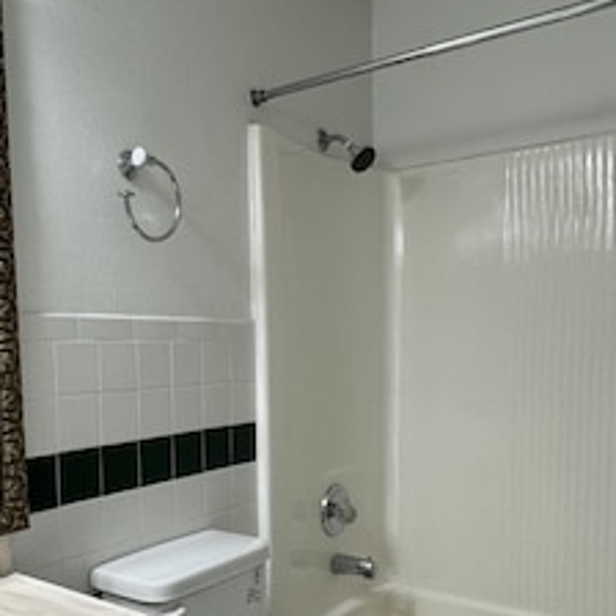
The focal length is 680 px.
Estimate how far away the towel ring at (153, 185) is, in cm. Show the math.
Endpoints: (139, 146), (163, 243)
Real size: about 21.5 cm
Size in the image = sqrt((163 - 139)^2 + (243 - 146)^2) = 100 px
Distance from the camera = focal length * real size / size in the image = 680 * 21.5 / 100 = 146.2 cm
